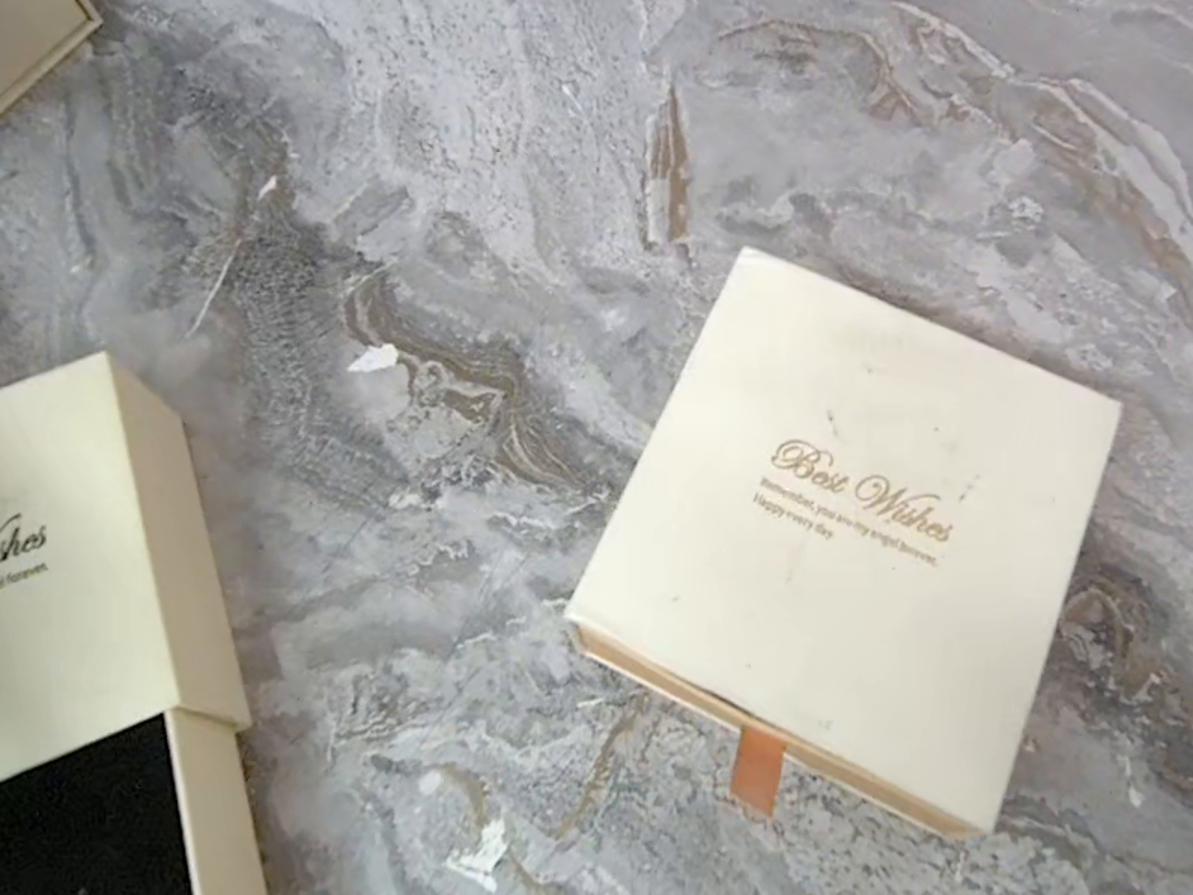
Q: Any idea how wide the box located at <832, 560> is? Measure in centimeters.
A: ~9.2 centimeters
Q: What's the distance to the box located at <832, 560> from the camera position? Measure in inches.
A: ~8.3 inches
